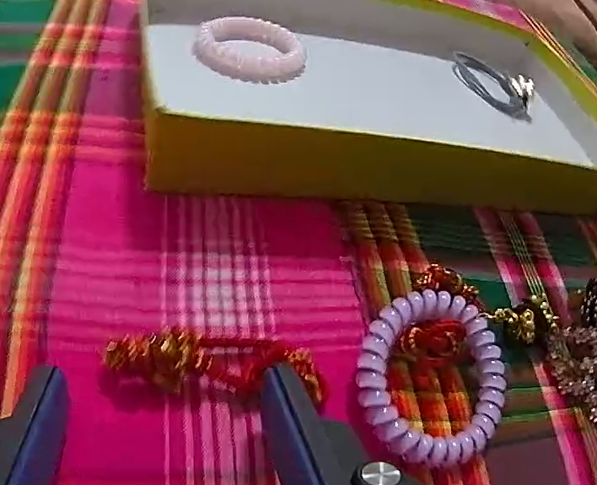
Operator: How far is the lilac coil located at column 432, row 377 from where the picture was taken? A rough figure will do. Answer in a sentence.
Robot: As far as I can tell, the lilac coil located at column 432, row 377 is 16 centimetres from the camera.
Operator: How far is the pink coil located at column 251, row 44 from where the picture was taken? A rough figure will do. Answer in a sentence.
Robot: As far as I can tell, the pink coil located at column 251, row 44 is 25 centimetres from the camera.
Operator: How far is the spot at column 376, row 162 from where the picture was taken? A rough figure will do. Answer in a sentence.
Robot: As far as I can tell, the spot at column 376, row 162 is 18 centimetres from the camera.
Operator: How far is the yellow-sided box located at column 386, row 166 from where the picture was taken? A rough figure will do. Answer in a sentence.
Robot: As far as I can tell, the yellow-sided box located at column 386, row 166 is 19 centimetres from the camera.
Operator: How far is the spot at column 549, row 455 from where the picture was taken? A rough figure will do. Answer in a sentence.
Robot: As far as I can tell, the spot at column 549, row 455 is 15 centimetres from the camera.
